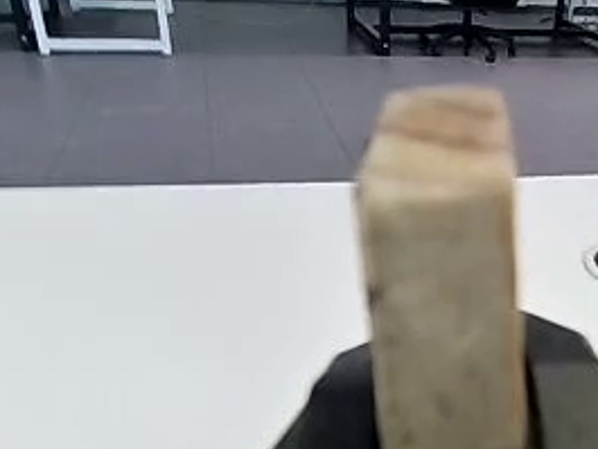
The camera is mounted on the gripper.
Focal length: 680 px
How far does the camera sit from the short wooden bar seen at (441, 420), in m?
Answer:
Approximately 0.060 meters.
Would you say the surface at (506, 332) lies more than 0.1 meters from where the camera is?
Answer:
No.
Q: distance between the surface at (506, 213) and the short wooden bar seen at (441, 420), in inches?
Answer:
Approximately 0.8 inches.
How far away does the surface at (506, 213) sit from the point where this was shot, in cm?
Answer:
Approximately 5.7 centimeters.
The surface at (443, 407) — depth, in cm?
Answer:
Approximately 5.9 centimeters.
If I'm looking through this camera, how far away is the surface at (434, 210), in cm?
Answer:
Approximately 5.7 centimeters.
